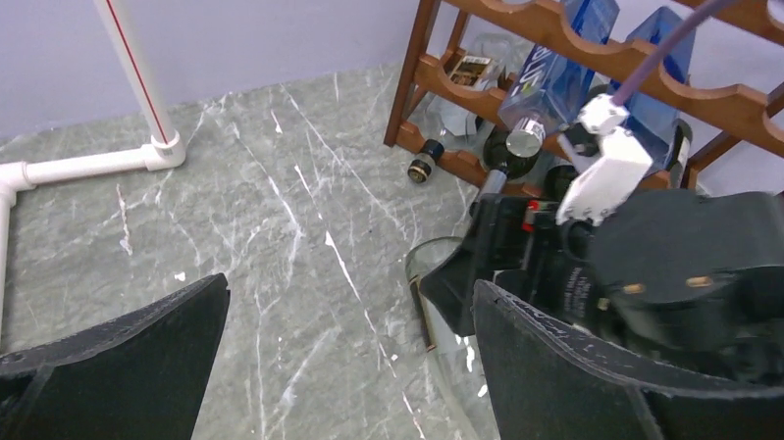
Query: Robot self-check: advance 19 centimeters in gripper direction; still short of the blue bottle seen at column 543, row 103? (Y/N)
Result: Y
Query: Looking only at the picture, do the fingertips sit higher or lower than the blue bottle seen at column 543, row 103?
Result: lower
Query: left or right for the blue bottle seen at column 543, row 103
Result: right
